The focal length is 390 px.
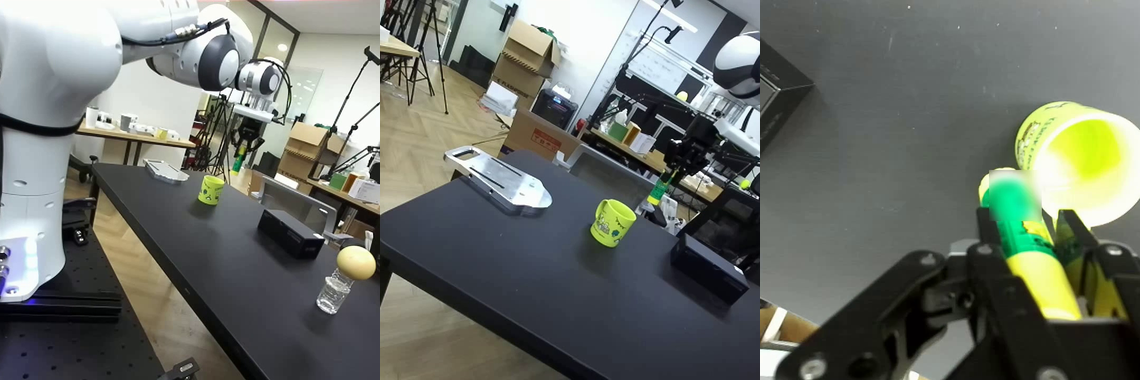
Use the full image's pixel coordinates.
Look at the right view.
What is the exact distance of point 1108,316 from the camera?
0.106 metres

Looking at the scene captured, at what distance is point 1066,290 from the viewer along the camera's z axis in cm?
12.5

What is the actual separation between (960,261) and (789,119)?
29.9cm

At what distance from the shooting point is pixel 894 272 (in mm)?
114

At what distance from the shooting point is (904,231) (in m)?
0.406

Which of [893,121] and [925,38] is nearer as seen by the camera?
[925,38]

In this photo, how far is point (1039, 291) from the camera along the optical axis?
122 millimetres

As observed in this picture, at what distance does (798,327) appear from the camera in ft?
3.620

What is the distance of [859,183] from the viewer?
389mm

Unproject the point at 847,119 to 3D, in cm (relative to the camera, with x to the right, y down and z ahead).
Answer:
(-9.6, -6.7, 36.8)

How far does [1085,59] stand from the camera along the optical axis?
13.69 inches

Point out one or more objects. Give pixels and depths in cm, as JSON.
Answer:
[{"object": "glue stick", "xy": [1041, 283], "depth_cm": 12.5}, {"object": "open mug", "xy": [1088, 158], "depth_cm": 36.3}]

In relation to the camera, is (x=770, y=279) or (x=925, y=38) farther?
(x=770, y=279)

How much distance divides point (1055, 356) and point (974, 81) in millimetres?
311

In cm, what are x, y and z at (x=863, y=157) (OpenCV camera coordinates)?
(-8.5, -3.2, 38.0)

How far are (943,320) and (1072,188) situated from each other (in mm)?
269

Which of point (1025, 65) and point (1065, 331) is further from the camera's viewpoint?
point (1025, 65)

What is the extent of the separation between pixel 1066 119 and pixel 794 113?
247 millimetres
